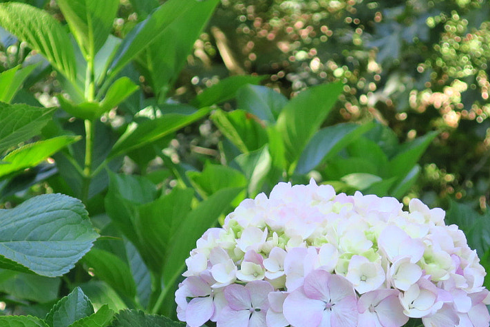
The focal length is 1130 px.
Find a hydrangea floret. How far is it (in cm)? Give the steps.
Location: (334, 273)
Endpoints: (186, 271), (483, 275)
Apparent size = √((483 − 186)² + (275 − 271)²) = 297 px
Real size ≈ 17.5 cm
Depth = focal length × real size ÷ apparent size = 1130 × 17.5 ÷ 297 = 66.6 cm
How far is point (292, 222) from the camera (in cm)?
66.8
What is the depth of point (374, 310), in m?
0.643
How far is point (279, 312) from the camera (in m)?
0.655
